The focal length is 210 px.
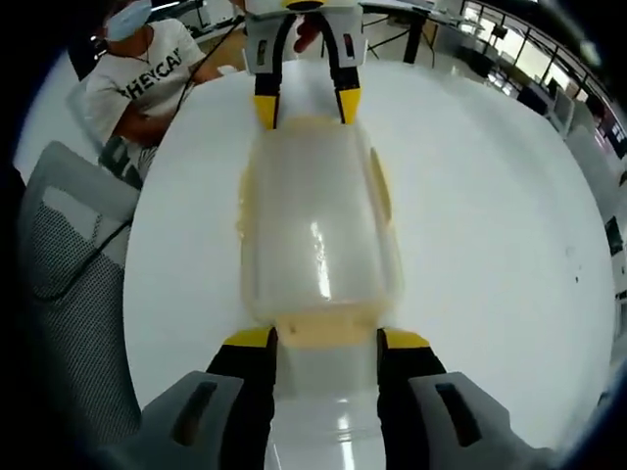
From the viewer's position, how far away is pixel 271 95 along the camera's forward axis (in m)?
0.151

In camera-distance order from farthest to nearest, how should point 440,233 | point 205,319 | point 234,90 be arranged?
point 234,90 > point 440,233 > point 205,319

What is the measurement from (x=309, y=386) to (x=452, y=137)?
294mm

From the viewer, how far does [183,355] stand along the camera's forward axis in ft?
0.387

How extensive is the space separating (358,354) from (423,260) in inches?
3.29

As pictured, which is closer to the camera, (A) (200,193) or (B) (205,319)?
(B) (205,319)

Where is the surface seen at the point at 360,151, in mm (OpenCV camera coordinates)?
(37, -83, 183)

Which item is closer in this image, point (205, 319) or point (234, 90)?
point (205, 319)

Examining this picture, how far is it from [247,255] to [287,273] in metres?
0.034

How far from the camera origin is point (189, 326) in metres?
0.127

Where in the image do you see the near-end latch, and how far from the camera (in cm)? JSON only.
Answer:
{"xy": [328, 327], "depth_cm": 12.7}

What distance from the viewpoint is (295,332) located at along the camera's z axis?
126 mm

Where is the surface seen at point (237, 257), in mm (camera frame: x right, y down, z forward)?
(-63, 14, 147)

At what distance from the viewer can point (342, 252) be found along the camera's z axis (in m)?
0.147

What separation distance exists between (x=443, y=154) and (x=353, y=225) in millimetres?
141

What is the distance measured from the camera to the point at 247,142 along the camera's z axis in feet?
0.633

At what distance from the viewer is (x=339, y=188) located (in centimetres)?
16.7

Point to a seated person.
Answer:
(146, 73)

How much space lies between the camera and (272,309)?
0.133 m
